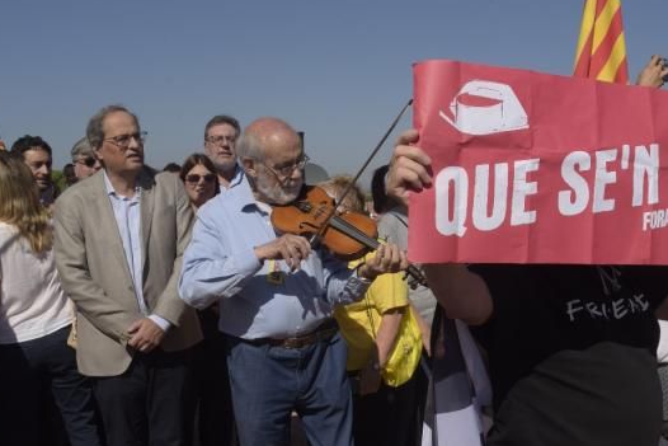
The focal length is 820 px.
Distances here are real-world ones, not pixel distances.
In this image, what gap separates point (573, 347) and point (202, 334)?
329cm

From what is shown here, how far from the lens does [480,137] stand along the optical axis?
203 centimetres

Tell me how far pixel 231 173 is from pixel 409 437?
242cm

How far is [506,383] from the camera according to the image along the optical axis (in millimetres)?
2293

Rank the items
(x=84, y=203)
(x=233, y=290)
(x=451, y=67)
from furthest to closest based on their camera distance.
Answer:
(x=84, y=203), (x=233, y=290), (x=451, y=67)

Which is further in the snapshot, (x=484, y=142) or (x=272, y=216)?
(x=272, y=216)

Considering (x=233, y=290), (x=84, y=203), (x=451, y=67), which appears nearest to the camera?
(x=451, y=67)

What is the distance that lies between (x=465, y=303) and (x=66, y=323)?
325 centimetres

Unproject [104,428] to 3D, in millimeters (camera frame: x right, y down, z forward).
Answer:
(-1279, 1153, 4575)

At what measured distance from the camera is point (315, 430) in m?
4.01

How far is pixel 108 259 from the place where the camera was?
4.35 meters

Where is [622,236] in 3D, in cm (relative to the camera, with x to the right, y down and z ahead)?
(78, 4, 217)

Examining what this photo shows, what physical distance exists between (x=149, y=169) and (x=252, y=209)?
1.04 m

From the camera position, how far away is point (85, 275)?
436 centimetres

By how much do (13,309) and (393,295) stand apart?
213 centimetres

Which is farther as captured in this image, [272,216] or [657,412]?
[272,216]

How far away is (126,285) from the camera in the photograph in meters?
4.34

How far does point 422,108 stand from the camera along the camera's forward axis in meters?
1.98

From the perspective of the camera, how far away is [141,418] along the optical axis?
14.6 ft

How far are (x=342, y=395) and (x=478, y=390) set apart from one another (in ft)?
5.62

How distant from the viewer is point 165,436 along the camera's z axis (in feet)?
14.6

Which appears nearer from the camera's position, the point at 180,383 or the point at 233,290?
the point at 233,290

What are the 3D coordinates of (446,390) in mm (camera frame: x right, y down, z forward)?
(334, 498, 2388)
